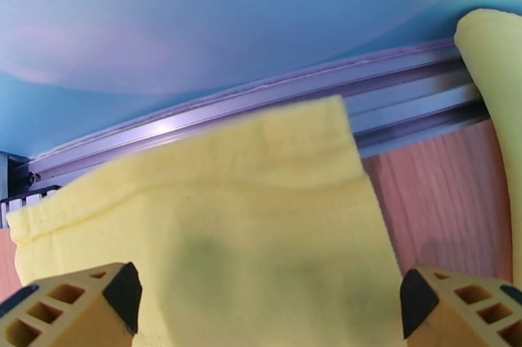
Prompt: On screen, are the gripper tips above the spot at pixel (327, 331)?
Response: Yes.

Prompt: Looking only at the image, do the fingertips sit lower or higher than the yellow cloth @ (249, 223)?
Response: The fingertips are lower in the image.

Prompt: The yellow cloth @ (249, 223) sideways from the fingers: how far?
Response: It comes to 1.2 cm to the left.

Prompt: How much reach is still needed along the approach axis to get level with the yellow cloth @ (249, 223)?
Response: Around 3.3 cm forward.

